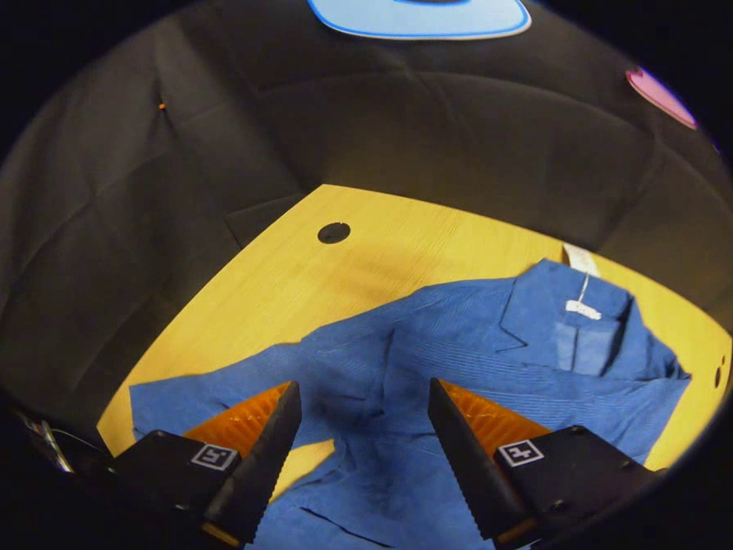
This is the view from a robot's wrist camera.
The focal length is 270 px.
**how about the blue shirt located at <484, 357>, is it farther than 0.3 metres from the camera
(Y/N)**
N

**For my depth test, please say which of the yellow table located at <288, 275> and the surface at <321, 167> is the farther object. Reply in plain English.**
That's the surface at <321, 167>.

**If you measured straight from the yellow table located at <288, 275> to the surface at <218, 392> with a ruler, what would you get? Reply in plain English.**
Close to 0.220 metres.

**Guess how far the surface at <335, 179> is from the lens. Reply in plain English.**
Maybe 0.538 metres.

